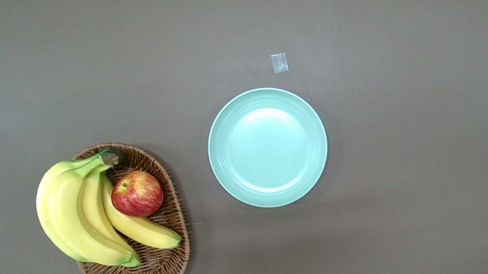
If you read the photo like a line of English text, does the red-yellow apple come after or before the middle?
A) before
B) after
A) before

Starting from the middle of the photo, should the arm slide left or right to avoid the red-yellow apple?
A) left
B) right
B) right

To push the brown wicker basket at (163, 271) off the farther of the photo's left and right edges, which side of it do I poke, left or right?
A) left
B) right
A) left

